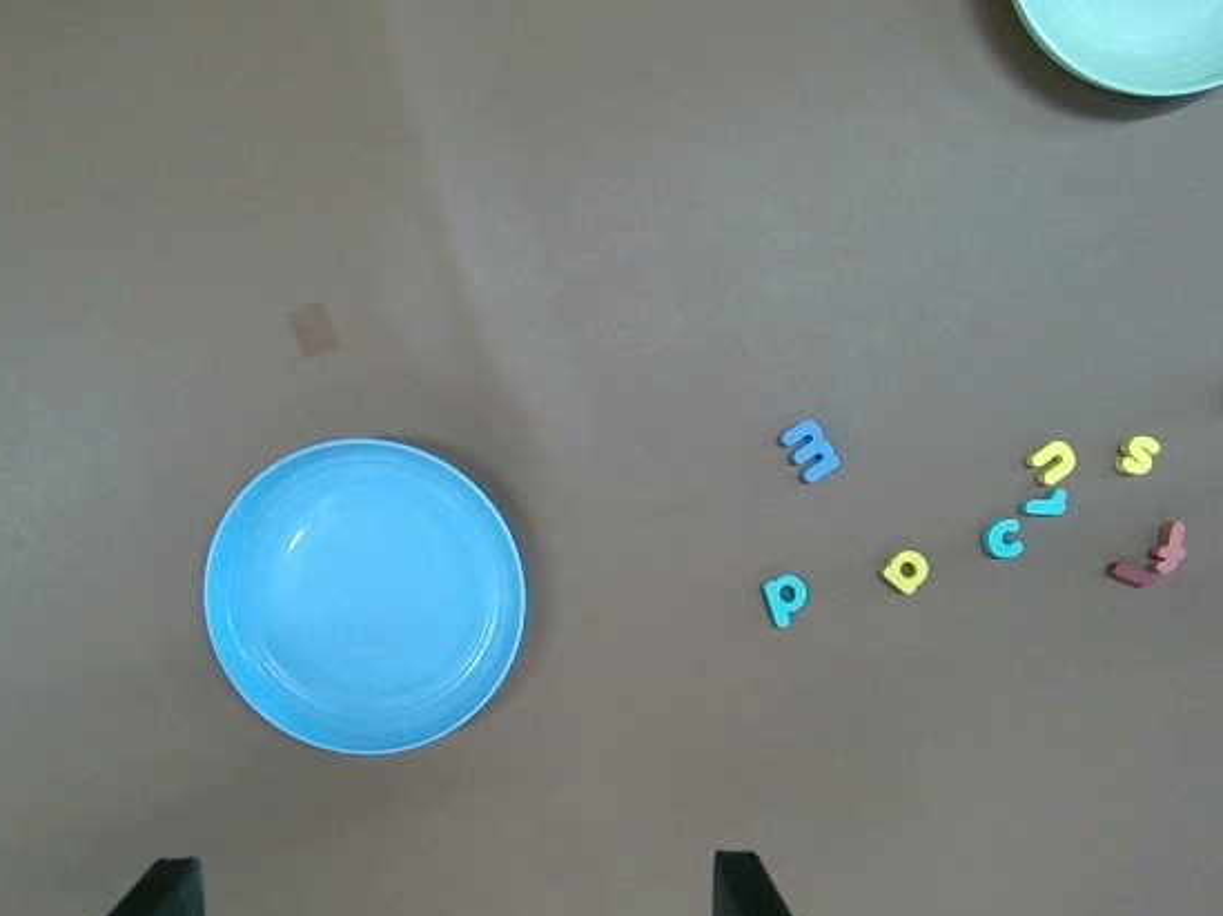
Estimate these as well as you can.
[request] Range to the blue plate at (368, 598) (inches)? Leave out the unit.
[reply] 21.6
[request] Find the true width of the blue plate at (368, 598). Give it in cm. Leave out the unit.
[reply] 19.9
